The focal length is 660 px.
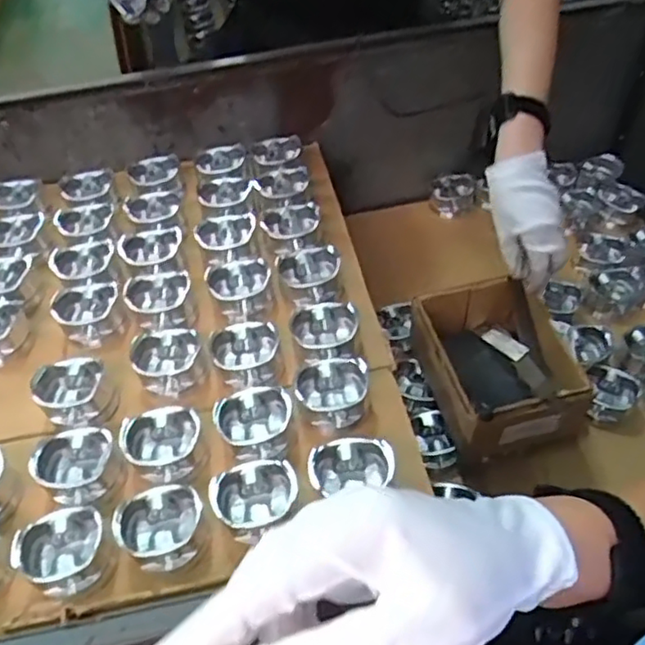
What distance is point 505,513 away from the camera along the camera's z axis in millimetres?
289

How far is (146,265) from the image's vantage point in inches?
31.42

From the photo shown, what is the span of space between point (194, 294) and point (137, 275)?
0.263ft

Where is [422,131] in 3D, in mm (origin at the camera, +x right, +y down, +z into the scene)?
(152, -289, 994)

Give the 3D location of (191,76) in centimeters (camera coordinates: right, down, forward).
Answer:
(-18.4, -34.5, 92.0)

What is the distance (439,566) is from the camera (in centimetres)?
24.8

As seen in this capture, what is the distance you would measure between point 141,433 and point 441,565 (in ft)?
1.57

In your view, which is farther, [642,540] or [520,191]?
[520,191]

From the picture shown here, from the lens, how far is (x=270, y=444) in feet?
2.10

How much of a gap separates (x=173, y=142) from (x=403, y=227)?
0.41 metres

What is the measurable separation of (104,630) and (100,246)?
1.633ft

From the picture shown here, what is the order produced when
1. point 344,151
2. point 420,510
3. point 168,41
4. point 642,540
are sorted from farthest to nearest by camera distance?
point 168,41
point 344,151
point 642,540
point 420,510

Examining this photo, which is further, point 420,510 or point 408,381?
point 408,381

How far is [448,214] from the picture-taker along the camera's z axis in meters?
1.10

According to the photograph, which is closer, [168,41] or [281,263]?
[281,263]

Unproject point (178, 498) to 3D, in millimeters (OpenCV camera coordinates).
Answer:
(-133, 161, 603)

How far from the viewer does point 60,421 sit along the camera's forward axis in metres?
0.68

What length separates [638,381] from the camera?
0.87 metres

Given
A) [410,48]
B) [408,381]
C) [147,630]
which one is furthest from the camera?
[410,48]

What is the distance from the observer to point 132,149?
0.96 meters

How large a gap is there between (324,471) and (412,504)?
36.8cm

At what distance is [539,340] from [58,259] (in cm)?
60.0

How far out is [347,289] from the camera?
797 millimetres
